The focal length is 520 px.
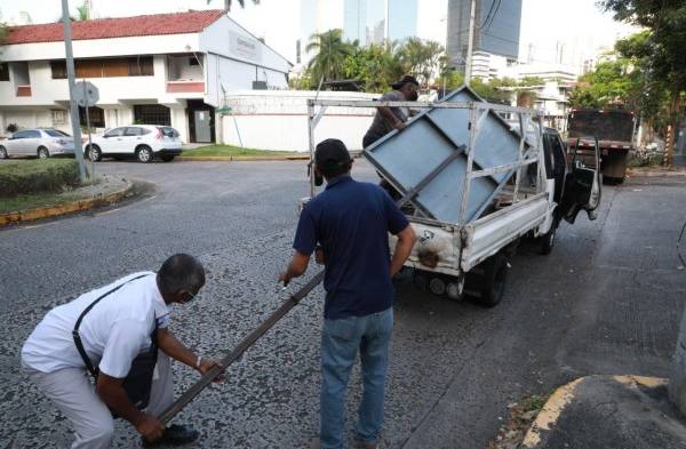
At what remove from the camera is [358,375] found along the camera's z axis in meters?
3.67

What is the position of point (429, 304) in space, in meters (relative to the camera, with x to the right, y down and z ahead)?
(0.84, 0.78, 5.08)

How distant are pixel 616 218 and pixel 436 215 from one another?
21.6 feet

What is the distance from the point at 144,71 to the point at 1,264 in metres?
24.5

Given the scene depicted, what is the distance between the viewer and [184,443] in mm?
2904

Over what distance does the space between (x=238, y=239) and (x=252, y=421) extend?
4.43 meters

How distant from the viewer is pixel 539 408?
10.5 feet

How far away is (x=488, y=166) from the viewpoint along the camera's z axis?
198 inches

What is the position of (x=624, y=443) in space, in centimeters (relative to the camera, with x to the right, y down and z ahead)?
(149, 116, 275)

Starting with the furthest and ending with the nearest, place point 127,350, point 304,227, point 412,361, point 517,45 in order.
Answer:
point 517,45 > point 412,361 > point 304,227 > point 127,350

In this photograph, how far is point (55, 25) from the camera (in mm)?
31312

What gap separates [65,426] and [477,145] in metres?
4.03

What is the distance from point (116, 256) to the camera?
647 centimetres

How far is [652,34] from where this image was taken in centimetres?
1525

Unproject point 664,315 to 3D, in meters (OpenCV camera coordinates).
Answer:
(3.01, 0.85, 4.86)

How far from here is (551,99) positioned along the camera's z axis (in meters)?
52.8

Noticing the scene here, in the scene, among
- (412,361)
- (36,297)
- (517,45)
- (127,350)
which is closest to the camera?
(127,350)

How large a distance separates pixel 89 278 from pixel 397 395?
12.6 ft

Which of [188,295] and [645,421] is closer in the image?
[188,295]

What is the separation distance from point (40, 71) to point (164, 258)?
29998 mm

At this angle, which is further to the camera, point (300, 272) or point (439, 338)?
point (439, 338)

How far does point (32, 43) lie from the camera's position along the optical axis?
29.6 metres

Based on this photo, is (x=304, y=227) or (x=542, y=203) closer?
(x=304, y=227)
